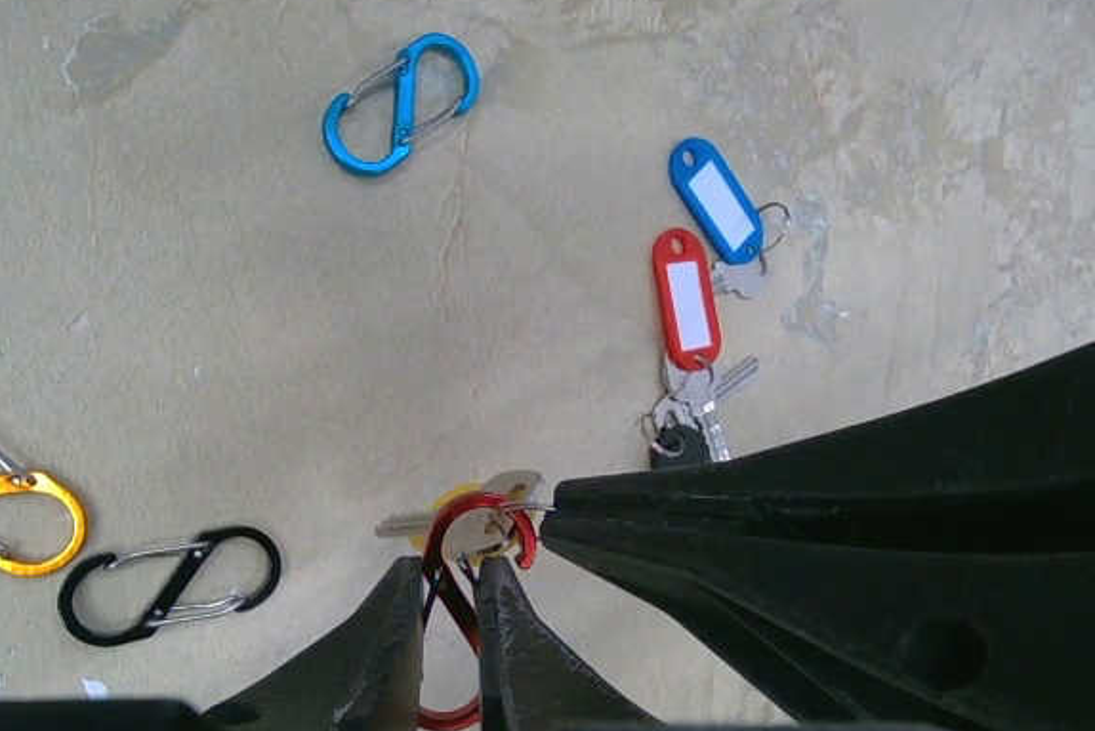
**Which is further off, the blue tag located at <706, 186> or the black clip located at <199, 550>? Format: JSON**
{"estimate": "blue tag"}

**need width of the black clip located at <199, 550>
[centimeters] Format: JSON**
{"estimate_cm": 1.9}

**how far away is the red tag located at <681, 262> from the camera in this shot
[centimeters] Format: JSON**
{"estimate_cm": 25.2}

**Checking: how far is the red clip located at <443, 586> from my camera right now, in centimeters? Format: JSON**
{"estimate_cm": 14.7}

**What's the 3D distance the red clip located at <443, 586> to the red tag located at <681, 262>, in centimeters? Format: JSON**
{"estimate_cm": 15.7}

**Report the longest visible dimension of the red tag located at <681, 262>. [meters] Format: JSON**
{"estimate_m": 0.048}

